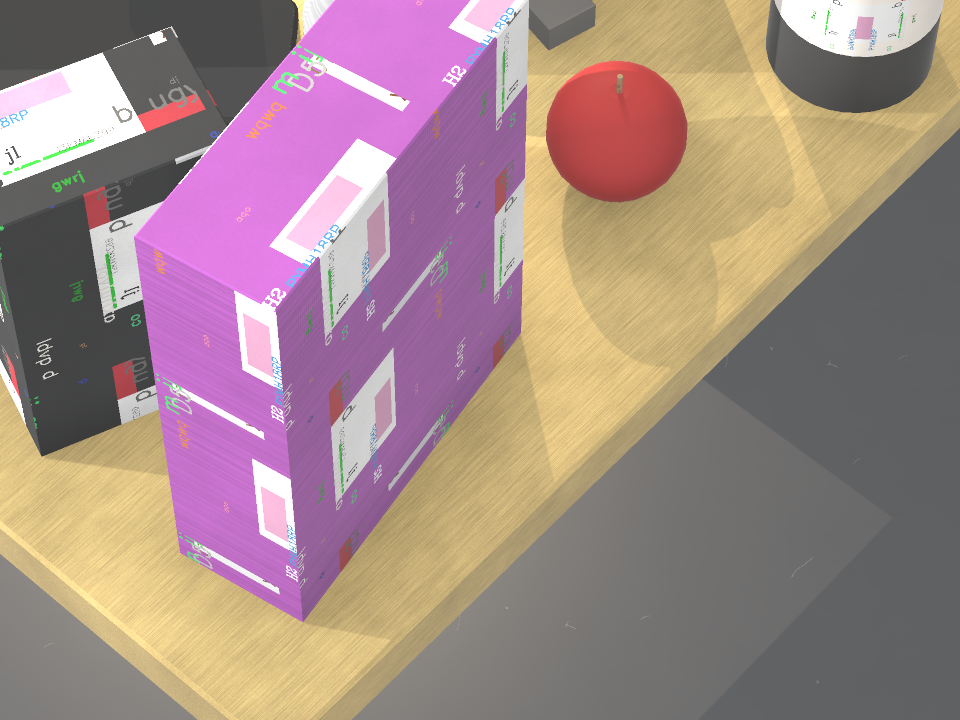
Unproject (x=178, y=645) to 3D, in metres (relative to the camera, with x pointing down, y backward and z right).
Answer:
(0.115, -1.311, -0.121)

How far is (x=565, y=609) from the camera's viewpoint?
2181mm

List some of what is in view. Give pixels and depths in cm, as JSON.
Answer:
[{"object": "box", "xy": [337, 284], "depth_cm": 117.2}]

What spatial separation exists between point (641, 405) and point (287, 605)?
178mm

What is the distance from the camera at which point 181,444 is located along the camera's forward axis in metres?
1.255

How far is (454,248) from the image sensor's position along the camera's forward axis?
1.267 m

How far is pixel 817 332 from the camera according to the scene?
230.4cm

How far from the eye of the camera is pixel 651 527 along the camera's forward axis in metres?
2.216

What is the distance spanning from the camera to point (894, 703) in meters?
2.143

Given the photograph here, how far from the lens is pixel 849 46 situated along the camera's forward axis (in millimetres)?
1423

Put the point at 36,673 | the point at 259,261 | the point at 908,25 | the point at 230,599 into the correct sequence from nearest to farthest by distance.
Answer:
the point at 259,261 < the point at 230,599 < the point at 908,25 < the point at 36,673

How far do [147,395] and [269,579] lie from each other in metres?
0.107

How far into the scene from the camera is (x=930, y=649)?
7.102ft

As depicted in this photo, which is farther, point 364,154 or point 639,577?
point 639,577

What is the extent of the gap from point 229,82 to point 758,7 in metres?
0.245

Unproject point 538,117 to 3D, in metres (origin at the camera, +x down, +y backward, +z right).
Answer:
(-0.108, -1.459, 0.026)

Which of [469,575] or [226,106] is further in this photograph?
[226,106]

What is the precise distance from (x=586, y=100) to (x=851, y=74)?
126 millimetres
